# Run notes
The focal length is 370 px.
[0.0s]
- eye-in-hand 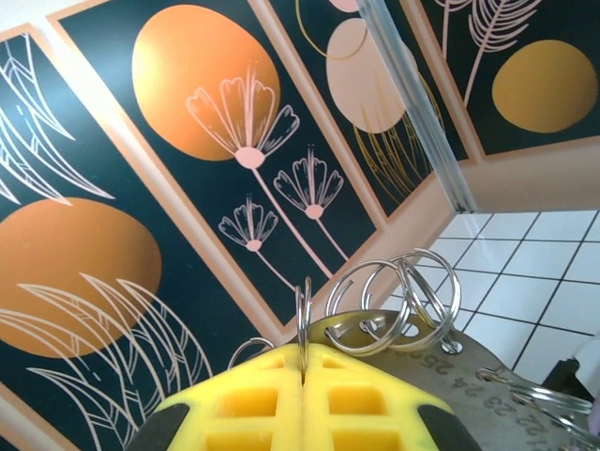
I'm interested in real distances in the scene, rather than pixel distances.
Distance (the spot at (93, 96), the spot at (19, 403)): 440mm.
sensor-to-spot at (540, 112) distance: 727mm.
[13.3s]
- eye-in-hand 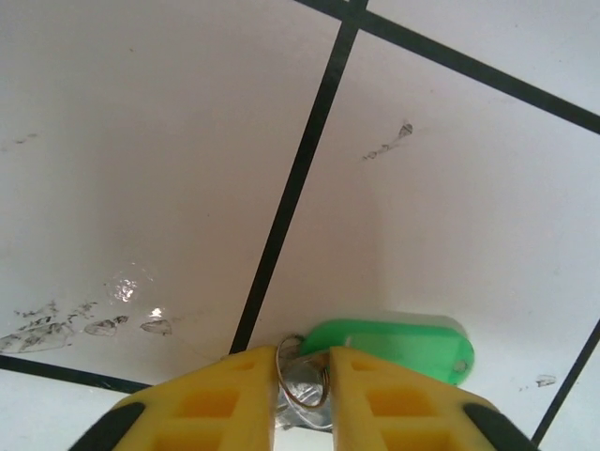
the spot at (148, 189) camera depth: 81mm.
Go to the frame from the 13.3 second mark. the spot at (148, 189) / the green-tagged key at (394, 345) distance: 73mm.
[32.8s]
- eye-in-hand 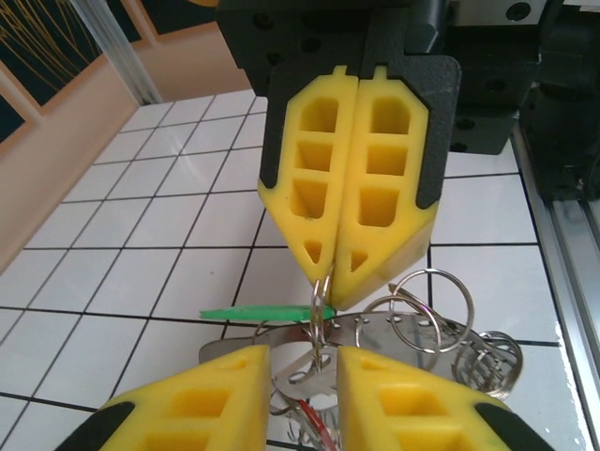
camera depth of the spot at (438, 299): 338mm.
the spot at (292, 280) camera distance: 396mm.
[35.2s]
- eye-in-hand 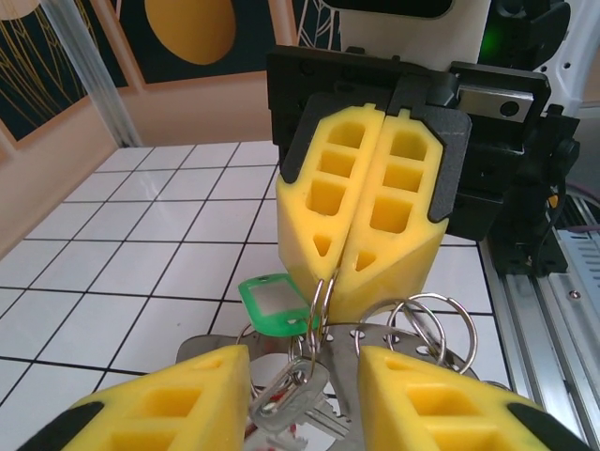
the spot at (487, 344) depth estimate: 351mm.
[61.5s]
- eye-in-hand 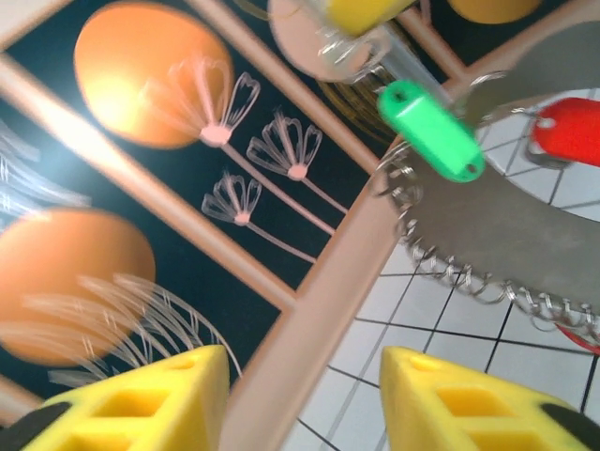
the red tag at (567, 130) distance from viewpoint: 140mm.
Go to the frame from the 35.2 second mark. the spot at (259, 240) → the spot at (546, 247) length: 350mm.
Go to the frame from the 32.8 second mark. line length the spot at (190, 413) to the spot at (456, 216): 376mm.
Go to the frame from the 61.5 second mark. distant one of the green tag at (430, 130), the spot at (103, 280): The spot at (103, 280).
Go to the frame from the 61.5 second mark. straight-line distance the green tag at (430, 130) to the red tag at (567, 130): 52mm.
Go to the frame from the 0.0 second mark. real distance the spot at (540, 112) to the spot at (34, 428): 1007mm.
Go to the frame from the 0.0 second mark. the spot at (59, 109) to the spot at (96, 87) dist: 60mm.
